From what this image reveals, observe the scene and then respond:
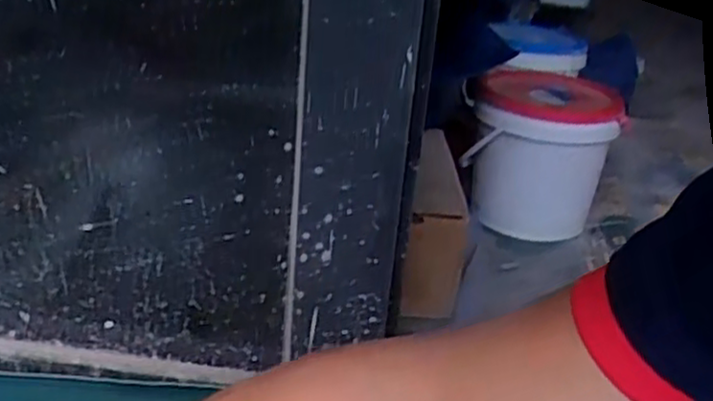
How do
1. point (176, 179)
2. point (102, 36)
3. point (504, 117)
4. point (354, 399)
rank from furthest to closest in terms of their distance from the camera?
point (504, 117)
point (176, 179)
point (102, 36)
point (354, 399)

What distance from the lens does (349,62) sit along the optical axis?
542 mm

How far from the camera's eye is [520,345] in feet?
1.141

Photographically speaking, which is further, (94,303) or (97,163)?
(94,303)

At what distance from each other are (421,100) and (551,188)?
1.873ft

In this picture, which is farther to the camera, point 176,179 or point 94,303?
point 94,303

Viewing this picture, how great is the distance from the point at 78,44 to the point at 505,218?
2.344 feet

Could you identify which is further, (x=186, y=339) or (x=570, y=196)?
(x=570, y=196)

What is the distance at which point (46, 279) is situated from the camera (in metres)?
0.656

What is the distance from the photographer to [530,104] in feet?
3.645

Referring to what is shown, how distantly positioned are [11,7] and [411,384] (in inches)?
15.91

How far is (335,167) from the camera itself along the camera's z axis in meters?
0.569

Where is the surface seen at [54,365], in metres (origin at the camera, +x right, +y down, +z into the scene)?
(-0.272, 0.148, 0.671)

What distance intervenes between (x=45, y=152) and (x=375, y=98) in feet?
0.897

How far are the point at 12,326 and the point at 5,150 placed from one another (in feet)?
0.581

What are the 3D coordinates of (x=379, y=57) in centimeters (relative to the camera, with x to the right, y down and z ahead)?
(1.6, -10.3, 53.6)

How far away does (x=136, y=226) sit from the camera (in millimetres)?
624

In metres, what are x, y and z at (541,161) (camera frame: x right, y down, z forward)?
(0.267, -0.056, 1.074)

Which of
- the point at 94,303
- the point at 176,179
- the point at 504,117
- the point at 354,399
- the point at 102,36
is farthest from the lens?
the point at 504,117

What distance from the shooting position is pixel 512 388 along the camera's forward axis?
1.110 ft

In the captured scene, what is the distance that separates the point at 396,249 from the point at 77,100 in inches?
10.89

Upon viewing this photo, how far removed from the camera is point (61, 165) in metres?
0.605

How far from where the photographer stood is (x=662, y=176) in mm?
1347
